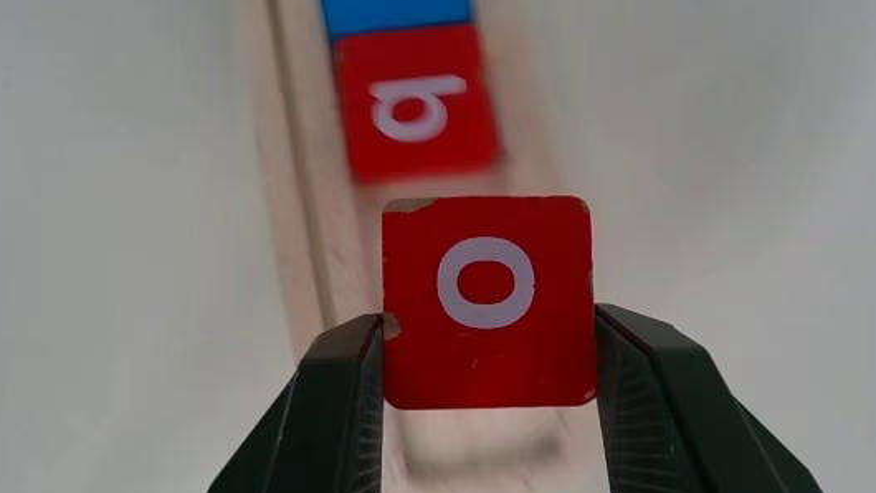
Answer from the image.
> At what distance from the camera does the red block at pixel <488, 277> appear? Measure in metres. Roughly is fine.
0.10 metres.
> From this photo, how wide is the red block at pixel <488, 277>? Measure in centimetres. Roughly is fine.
3 centimetres.
